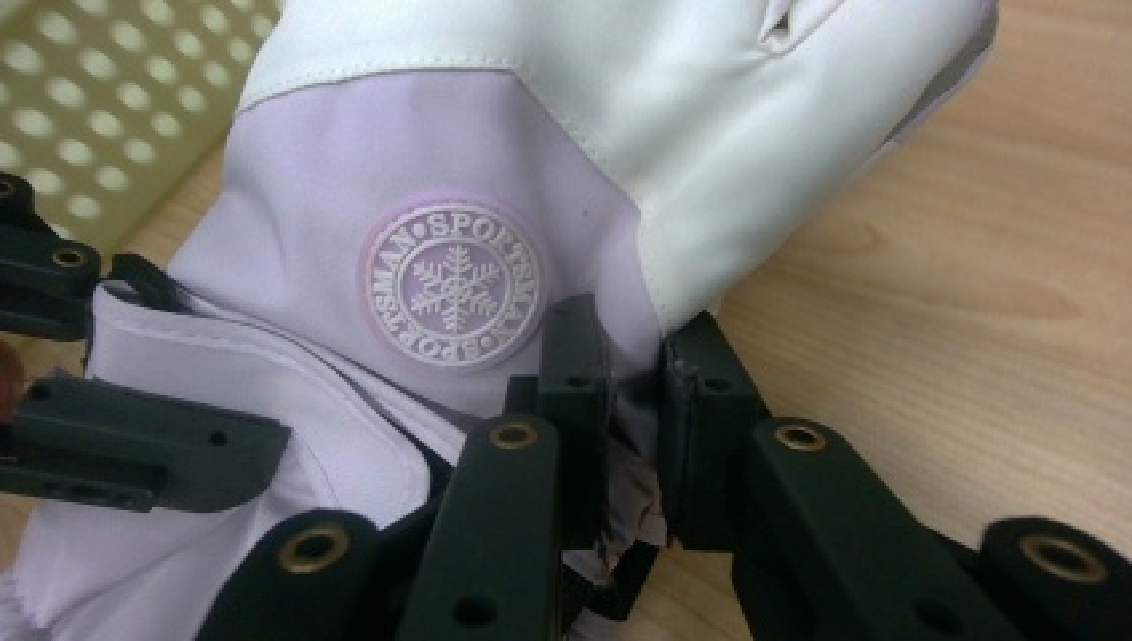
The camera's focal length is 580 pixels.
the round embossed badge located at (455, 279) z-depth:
84 millimetres.
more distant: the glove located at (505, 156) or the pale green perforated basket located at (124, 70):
The pale green perforated basket.
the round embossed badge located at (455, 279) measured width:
25 millimetres.
